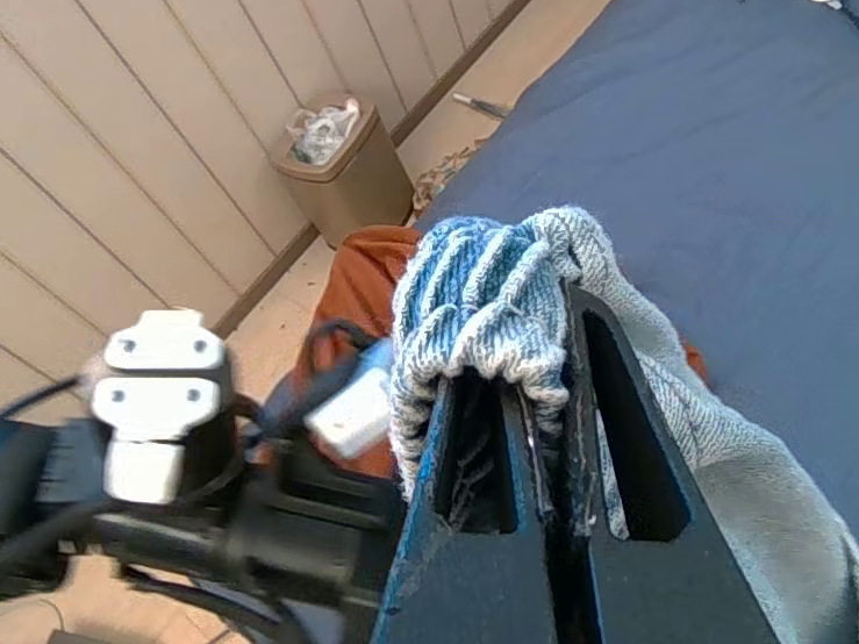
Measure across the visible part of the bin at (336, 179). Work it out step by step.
Real size ≈ 25.6 cm
Edges: (295, 199), (397, 152)
Apparent size = √((397 - 295)² + (199 - 152)²) = 112 px
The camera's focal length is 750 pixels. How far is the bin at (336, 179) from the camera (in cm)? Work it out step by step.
Depth = focal length · real size / apparent size = 750 · 25.6 / 112 = 171.4 cm
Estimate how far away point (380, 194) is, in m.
1.753
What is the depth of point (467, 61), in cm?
213.7
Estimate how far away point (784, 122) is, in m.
0.945
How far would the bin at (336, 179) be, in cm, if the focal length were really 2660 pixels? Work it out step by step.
Depth = focal length · real size / apparent size = 2660 · 25.6 / 112 = 608.0 cm
